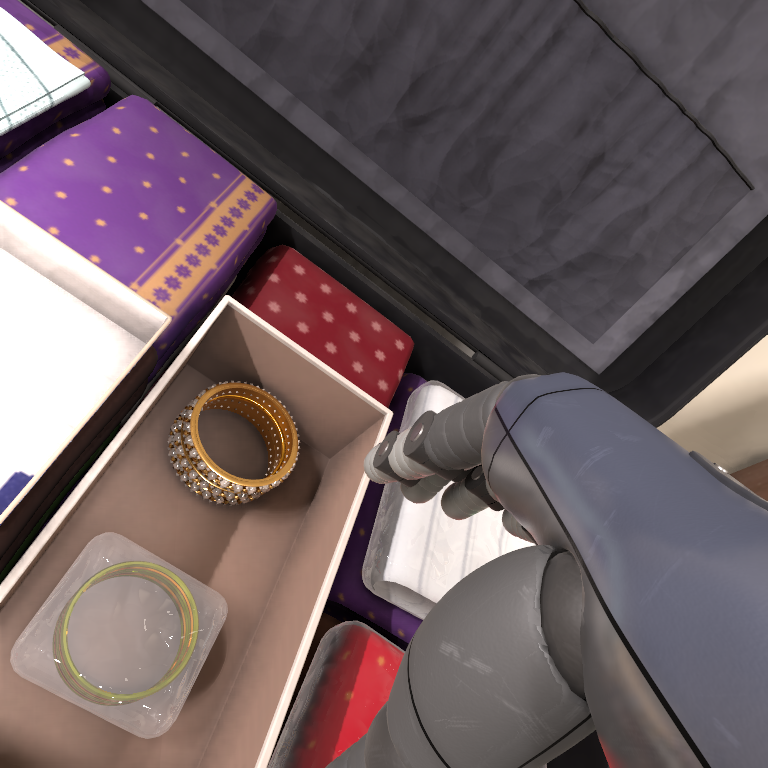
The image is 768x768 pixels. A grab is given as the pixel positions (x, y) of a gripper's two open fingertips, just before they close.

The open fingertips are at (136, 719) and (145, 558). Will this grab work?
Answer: Yes

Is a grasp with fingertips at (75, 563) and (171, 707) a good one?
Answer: No

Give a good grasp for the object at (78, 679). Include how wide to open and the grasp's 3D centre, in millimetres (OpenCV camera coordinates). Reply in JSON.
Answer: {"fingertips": [[52, 721], [178, 563]], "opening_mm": 89, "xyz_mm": [-129, 123, 301]}

